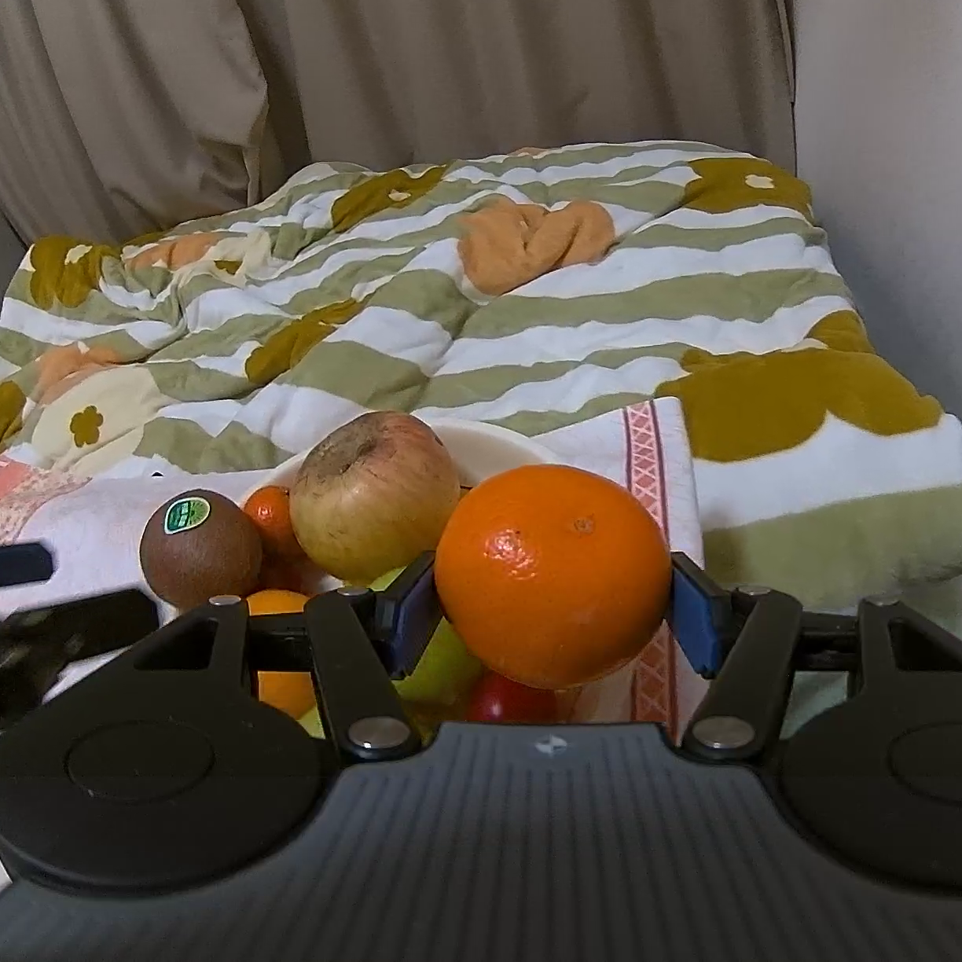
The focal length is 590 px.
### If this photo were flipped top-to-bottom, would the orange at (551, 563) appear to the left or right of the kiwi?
right

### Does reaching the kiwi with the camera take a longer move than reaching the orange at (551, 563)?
yes

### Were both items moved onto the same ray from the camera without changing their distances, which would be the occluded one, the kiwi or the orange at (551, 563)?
the kiwi

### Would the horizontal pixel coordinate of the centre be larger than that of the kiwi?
yes

